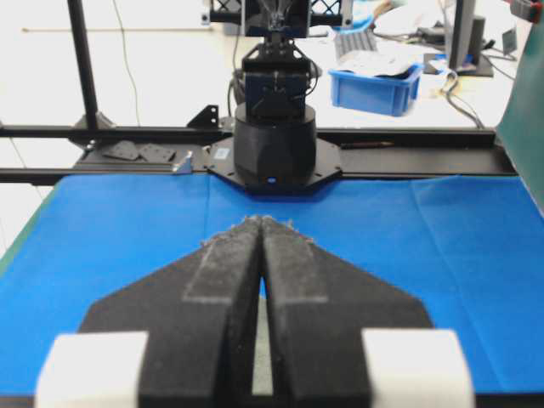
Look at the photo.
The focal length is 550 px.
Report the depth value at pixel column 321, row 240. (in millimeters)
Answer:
around 656 millimeters
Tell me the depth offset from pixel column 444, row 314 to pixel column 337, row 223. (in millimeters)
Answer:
around 136 millimeters
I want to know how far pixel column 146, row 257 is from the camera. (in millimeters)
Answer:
around 625 millimeters
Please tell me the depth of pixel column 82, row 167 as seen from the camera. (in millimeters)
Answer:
around 804 millimeters
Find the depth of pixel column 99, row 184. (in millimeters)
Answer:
around 768 millimeters
